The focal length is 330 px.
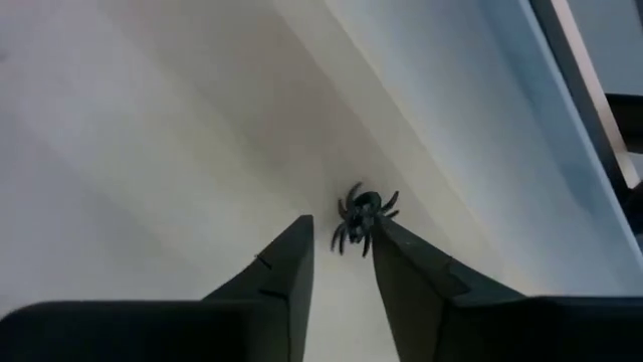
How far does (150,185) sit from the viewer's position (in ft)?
0.386

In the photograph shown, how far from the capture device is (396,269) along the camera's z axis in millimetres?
85

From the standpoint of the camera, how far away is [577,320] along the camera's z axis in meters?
0.036

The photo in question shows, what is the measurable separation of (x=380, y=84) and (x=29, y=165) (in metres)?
0.124

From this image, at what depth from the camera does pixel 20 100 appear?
4.05 inches

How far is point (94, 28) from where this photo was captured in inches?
4.01

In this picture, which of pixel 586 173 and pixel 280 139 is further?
pixel 586 173

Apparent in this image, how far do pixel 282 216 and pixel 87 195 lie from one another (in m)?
0.070

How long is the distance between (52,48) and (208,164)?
2.30 inches

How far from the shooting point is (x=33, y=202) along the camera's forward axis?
11.1 cm

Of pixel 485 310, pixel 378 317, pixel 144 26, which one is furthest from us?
pixel 378 317

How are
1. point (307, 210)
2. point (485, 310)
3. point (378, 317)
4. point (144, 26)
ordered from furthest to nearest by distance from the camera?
point (378, 317) > point (307, 210) > point (144, 26) > point (485, 310)

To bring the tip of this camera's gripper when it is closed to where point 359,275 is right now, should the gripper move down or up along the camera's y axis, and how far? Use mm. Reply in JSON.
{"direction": "down", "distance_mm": 24}

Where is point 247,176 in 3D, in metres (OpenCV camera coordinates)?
(-0.027, -0.001, 0.124)

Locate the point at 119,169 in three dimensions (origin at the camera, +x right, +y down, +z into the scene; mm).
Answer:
(-70, -3, 114)

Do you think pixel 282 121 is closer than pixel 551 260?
Yes

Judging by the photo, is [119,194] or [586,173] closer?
[119,194]

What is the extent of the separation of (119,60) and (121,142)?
2.7 cm

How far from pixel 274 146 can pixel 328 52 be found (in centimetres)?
3.9

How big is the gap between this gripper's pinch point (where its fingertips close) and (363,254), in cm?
3.8

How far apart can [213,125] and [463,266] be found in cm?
9.1

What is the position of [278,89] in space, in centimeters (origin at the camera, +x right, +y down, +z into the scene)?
(-1.5, -3.2, 11.8)

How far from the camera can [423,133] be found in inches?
5.12

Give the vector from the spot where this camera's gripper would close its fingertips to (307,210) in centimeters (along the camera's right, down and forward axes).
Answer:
(-1.5, -0.6, 2.3)

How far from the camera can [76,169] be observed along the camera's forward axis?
0.111m

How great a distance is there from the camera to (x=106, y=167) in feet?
0.371

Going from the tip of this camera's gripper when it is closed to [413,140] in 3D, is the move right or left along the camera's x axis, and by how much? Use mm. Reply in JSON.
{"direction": "right", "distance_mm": 27}
